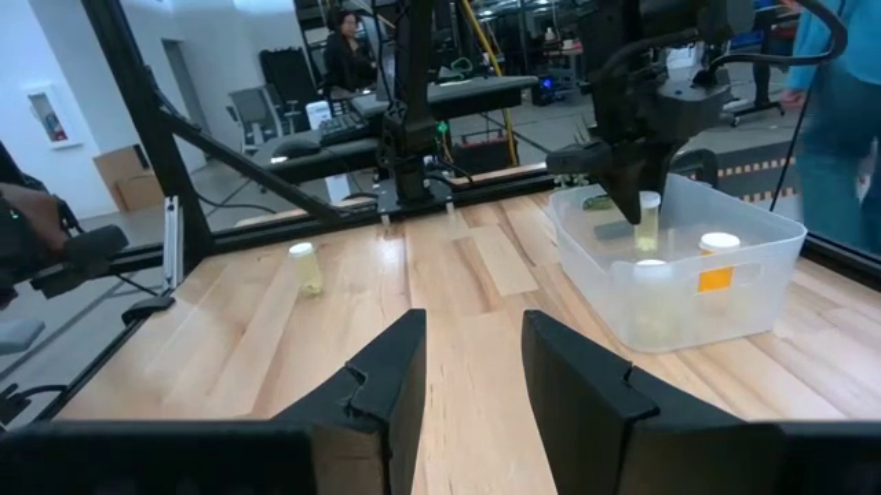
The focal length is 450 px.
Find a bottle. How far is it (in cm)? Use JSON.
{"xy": [300, 252], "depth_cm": 51.7}
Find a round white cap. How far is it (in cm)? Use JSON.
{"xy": [650, 198], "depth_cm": 45.2}
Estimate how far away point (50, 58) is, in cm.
357.2
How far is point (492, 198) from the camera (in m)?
0.759
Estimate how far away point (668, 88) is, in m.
0.381
